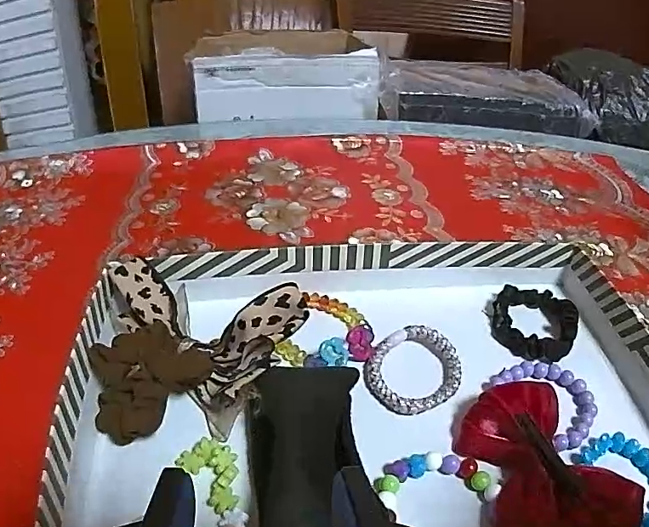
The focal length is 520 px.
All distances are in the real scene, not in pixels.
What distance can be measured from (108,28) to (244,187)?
73.9 cm

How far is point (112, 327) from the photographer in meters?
0.30

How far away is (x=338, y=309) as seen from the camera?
1.072 feet

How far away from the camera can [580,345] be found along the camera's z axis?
0.32 meters

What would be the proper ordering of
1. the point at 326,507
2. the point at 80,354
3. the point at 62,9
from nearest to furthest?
1. the point at 326,507
2. the point at 80,354
3. the point at 62,9

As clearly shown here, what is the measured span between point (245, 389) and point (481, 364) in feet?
0.47

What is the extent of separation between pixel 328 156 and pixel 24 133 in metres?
0.88

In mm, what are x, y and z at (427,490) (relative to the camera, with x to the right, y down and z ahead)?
(51, 105, 228)

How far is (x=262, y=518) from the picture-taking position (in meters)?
0.19

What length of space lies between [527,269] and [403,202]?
0.478 feet

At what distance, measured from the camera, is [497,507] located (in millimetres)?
210

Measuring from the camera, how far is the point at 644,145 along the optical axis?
78.4 centimetres

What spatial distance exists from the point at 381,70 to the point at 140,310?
0.54 meters

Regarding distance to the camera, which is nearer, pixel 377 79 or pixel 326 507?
pixel 326 507

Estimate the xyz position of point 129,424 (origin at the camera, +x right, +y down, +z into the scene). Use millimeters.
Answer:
(-96, 78, 236)

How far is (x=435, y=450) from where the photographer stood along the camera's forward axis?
24.8cm

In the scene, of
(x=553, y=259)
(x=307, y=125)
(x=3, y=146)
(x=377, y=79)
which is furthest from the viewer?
(x=3, y=146)

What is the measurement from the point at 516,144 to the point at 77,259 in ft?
1.63

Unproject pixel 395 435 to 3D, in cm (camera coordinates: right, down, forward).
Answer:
(3.8, 8.6, 25.5)

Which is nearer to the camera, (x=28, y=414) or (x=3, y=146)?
(x=28, y=414)

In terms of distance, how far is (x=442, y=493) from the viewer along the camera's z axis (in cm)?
22.6

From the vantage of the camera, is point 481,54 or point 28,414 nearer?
point 28,414

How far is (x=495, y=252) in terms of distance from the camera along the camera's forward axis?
34.8 cm
